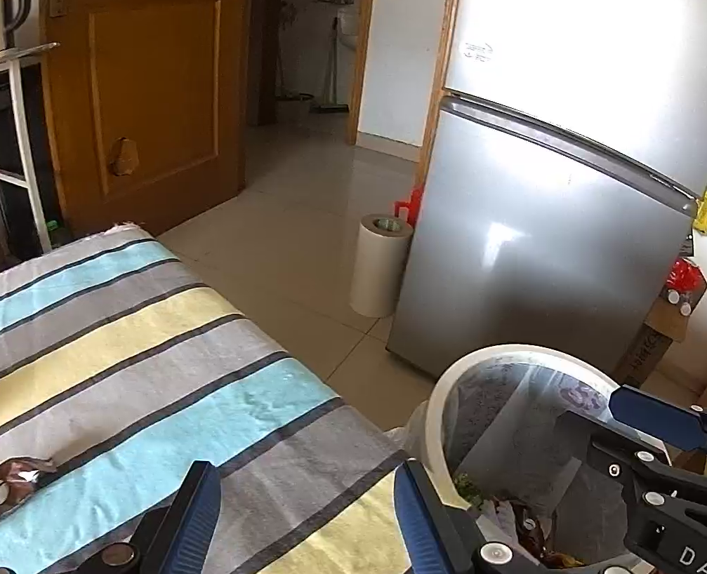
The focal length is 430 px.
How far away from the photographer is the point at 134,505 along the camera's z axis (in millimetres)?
171

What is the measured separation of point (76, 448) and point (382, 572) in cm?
17.6

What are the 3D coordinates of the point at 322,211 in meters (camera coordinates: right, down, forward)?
(-0.120, -0.305, 1.721)

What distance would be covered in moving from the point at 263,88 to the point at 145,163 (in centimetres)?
183.8

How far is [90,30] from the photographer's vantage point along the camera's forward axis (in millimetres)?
852

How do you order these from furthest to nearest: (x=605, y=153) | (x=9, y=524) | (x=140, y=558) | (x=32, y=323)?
1. (x=605, y=153)
2. (x=32, y=323)
3. (x=9, y=524)
4. (x=140, y=558)

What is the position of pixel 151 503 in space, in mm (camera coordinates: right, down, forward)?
(-99, 104, 174)

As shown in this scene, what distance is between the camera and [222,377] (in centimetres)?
25.2

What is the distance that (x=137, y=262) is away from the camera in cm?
34.9

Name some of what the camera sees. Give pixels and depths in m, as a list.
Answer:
- white paper roll [379, 268]: 1.080 m
- wooden door [147, 43]: 1.046 m
- bin [519, 429]: 0.410 m
- silver fridge [583, 149]: 0.608 m
- striped cloth [119, 373]: 0.241 m

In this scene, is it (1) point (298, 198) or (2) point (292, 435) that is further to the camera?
(1) point (298, 198)

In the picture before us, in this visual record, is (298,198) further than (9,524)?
Yes

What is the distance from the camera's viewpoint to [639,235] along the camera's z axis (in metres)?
0.610

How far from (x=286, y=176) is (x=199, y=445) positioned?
191.9 cm

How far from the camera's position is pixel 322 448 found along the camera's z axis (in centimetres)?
22.1

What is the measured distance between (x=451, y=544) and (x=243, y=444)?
0.163 metres

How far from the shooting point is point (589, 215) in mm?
644

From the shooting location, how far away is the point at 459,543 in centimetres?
7.6
